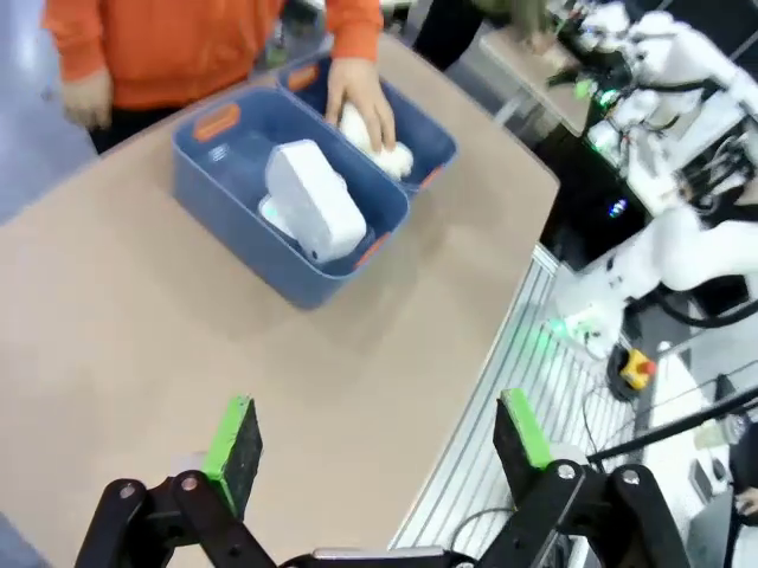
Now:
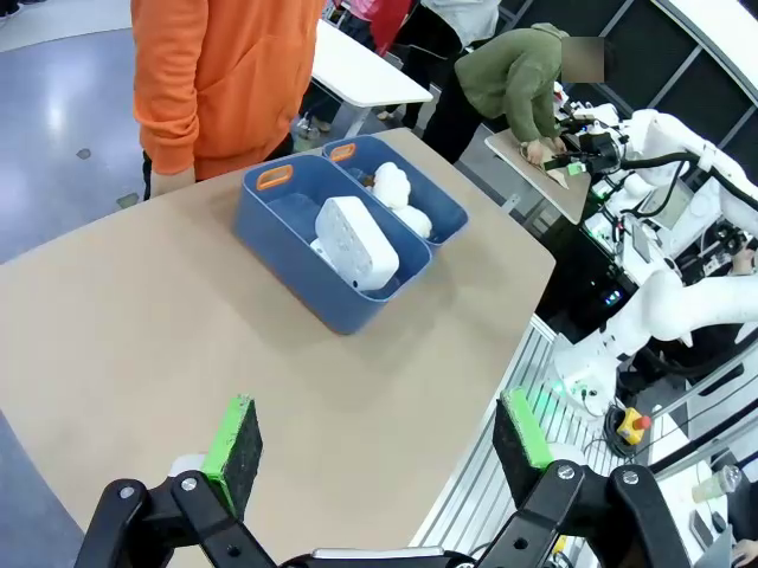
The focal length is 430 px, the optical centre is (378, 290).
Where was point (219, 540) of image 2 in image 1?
on the gripper
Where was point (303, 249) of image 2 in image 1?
[250, 221]
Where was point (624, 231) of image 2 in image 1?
[630, 144]
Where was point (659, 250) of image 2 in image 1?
[665, 164]
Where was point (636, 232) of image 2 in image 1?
[642, 144]
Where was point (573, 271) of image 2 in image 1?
[576, 181]
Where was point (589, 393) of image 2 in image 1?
[592, 335]
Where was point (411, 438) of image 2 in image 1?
[389, 426]
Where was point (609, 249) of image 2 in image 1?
[613, 164]
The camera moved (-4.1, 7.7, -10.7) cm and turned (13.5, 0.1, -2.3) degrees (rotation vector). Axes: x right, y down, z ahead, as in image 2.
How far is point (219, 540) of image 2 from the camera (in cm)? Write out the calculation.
In image 1: it moves with the camera, so can't triangulate
Estimated depth ~ 7.8 cm
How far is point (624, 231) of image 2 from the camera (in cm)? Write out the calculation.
In image 1: (630, 144)
Lens distortion: too large to triangulate
Estimated depth ~ 202.9 cm
